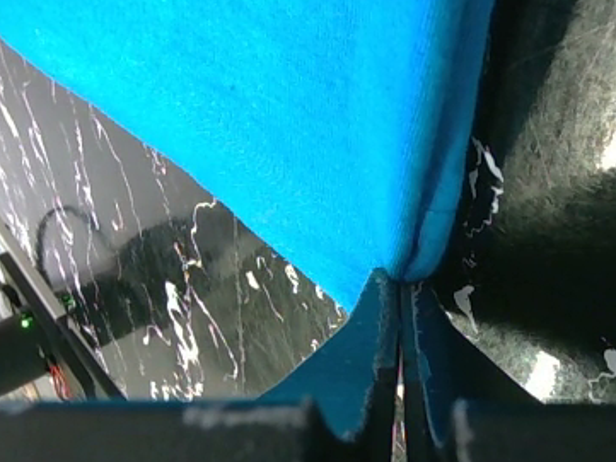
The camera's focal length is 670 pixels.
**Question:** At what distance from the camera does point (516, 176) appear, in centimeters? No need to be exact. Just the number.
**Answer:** 11

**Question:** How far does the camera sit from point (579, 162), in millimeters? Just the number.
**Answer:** 101

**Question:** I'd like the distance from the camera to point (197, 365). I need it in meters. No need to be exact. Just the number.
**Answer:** 0.32

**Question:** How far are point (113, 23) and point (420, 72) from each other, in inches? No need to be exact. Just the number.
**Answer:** 4

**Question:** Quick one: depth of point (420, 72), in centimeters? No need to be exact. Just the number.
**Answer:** 10

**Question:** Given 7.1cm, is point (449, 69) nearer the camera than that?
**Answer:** nope

